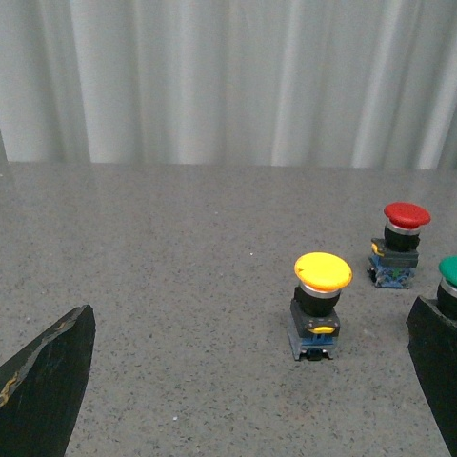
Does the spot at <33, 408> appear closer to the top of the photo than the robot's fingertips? no
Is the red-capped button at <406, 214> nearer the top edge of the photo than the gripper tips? yes
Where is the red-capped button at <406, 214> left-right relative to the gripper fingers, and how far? 16.1 centimeters to the right
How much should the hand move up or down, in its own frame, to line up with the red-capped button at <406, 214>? 7.9 centimeters down
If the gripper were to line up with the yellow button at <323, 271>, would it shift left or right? right
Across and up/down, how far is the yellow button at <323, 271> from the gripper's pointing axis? 6.8 centimeters to the right, 8.2 centimeters down
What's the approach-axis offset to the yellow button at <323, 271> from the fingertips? 13.4 centimeters
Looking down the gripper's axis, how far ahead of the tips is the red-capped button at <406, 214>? 21.3 centimeters
